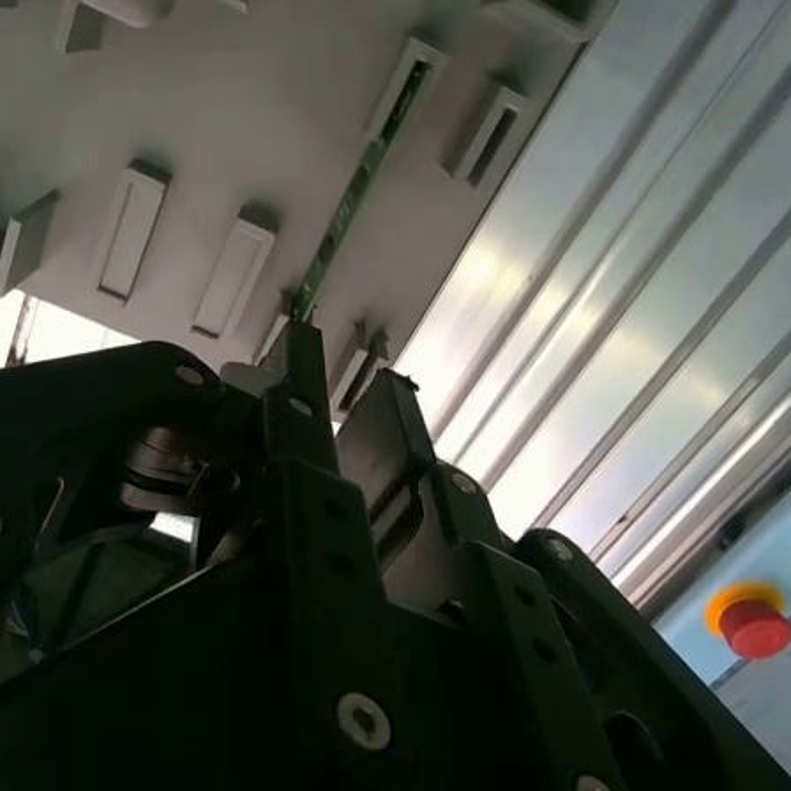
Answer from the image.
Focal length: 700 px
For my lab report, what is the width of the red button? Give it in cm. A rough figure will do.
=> 3 cm
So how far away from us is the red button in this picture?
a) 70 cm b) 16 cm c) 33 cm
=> c
